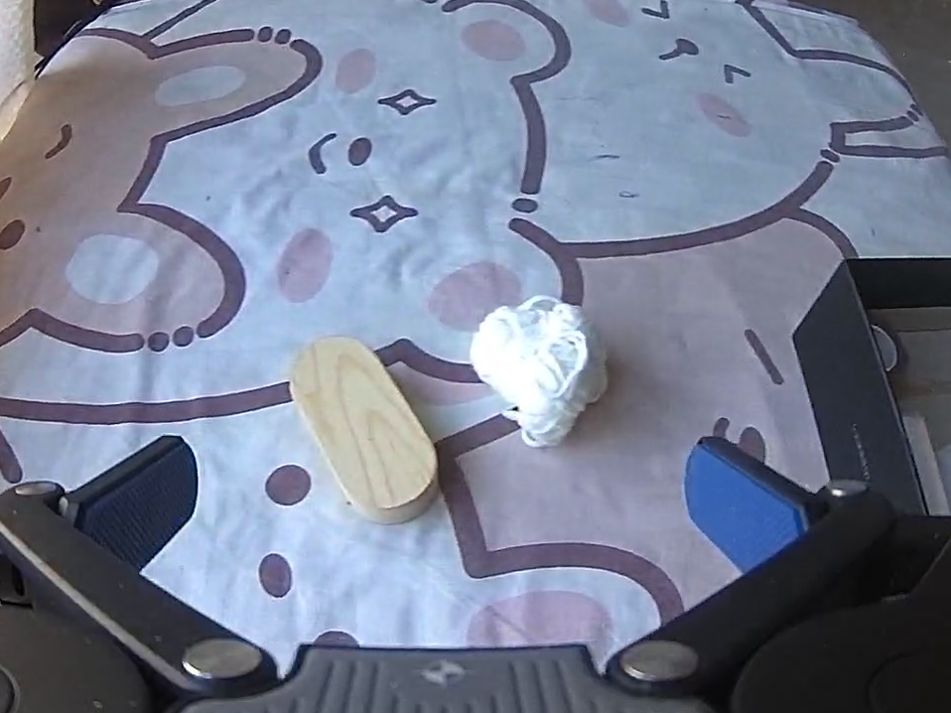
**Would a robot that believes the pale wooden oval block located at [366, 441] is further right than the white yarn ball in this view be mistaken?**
Yes

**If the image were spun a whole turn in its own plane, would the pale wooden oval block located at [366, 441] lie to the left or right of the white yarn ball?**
Left

